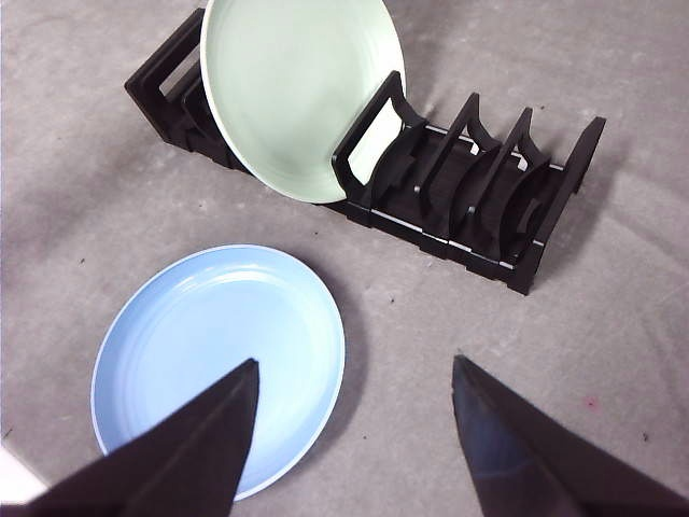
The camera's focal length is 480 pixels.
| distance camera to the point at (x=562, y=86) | 47.1 centimetres. |
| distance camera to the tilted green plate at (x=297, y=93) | 40.4 centimetres. |
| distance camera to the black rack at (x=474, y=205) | 33.7 centimetres. |
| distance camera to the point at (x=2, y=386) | 41.6 centimetres. |
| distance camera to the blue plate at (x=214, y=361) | 39.0 centimetres. |
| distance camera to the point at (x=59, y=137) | 55.3 centimetres. |
